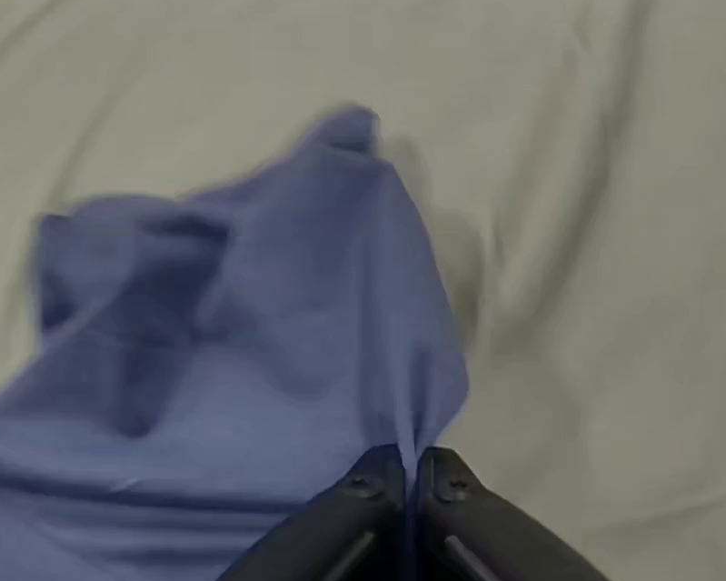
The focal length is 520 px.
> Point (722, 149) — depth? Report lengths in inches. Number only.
7.3
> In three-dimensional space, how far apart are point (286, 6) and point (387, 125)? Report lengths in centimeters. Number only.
13.0
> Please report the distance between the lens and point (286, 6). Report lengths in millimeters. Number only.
277
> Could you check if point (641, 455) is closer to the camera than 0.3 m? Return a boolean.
true
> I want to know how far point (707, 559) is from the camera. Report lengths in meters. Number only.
0.118
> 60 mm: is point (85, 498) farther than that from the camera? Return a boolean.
true
